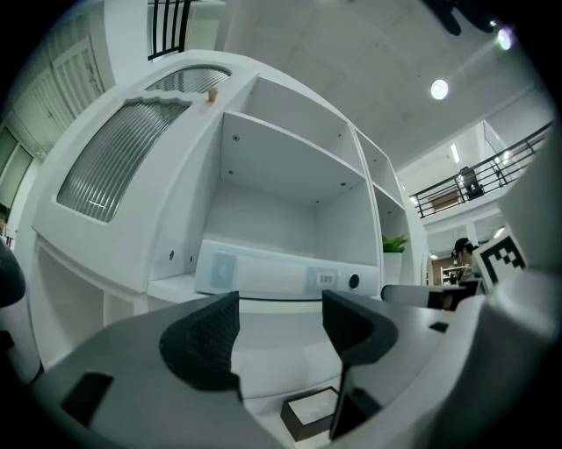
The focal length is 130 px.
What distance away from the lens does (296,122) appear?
1.598 ft

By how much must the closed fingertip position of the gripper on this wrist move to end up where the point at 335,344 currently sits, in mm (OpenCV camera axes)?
(29, 27, -41)

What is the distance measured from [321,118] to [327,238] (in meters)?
0.498

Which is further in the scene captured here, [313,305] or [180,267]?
[180,267]

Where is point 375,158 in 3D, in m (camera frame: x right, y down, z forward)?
(0.492, -0.358, 0.563)

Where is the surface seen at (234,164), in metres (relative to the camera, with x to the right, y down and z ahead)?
(-0.136, -0.181, 0.352)

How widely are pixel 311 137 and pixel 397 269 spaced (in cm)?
63.1

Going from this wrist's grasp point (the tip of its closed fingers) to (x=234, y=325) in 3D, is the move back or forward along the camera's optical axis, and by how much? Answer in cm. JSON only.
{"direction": "back", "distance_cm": 3.0}

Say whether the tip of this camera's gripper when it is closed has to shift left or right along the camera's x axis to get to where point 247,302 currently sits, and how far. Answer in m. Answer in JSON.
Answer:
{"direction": "left", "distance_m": 0.048}

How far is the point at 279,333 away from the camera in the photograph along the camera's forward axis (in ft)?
1.188

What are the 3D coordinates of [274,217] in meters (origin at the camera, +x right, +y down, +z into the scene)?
(-0.024, -0.034, 0.466)

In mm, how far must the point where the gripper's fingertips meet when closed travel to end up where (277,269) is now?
52

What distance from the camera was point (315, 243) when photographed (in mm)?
503

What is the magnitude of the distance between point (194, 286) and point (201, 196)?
0.206m

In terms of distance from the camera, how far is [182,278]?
185 millimetres

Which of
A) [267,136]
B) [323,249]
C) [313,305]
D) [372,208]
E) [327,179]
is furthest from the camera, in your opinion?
[323,249]

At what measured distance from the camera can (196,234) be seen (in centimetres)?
28.6

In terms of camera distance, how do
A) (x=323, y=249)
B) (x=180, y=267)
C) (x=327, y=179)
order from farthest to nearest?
(x=323, y=249) > (x=327, y=179) > (x=180, y=267)

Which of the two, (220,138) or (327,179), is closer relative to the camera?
(220,138)

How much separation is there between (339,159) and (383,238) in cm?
26.6

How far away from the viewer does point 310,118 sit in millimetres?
463

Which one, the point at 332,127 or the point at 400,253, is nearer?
the point at 400,253

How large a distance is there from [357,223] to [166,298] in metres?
0.421

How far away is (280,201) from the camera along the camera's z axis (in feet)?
1.618

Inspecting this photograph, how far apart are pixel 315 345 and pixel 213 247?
0.541m

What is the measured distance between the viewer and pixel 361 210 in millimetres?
335

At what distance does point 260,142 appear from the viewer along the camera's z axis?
0.910 feet
